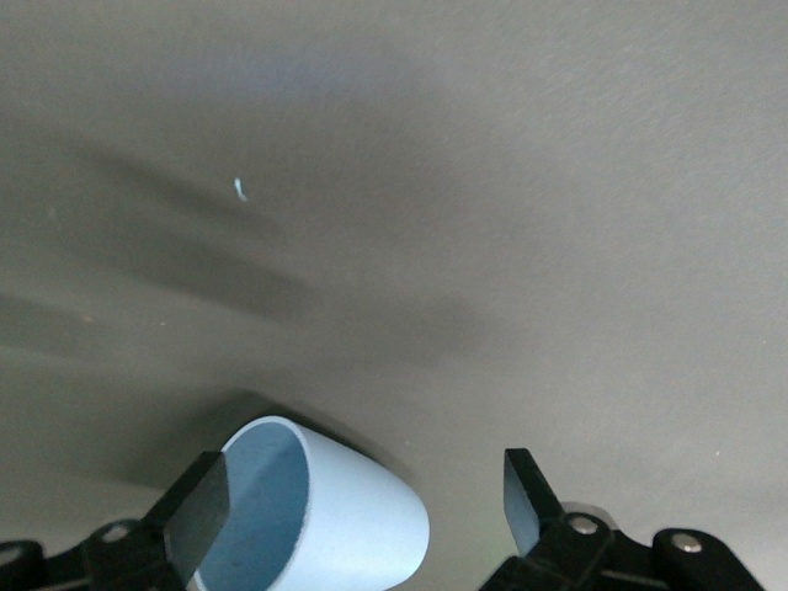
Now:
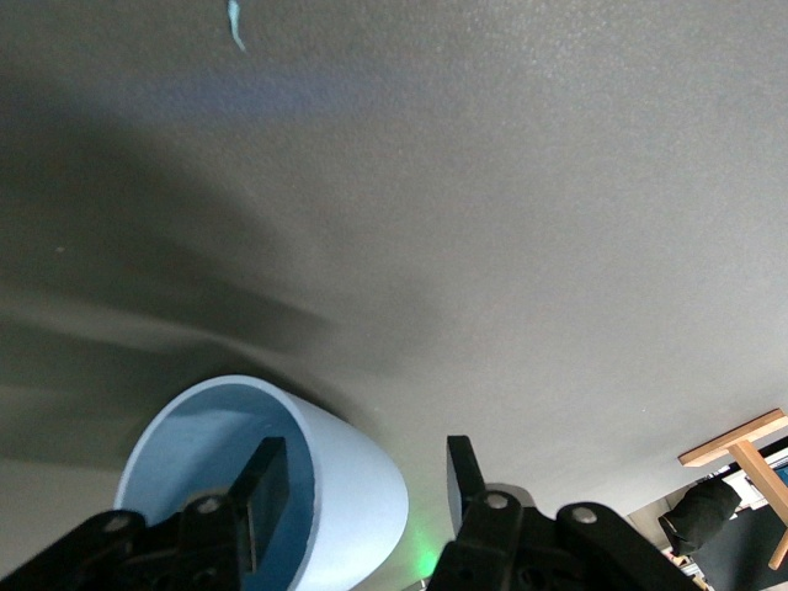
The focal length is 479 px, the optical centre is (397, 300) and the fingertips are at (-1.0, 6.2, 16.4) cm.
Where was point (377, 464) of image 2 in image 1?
[389, 492]
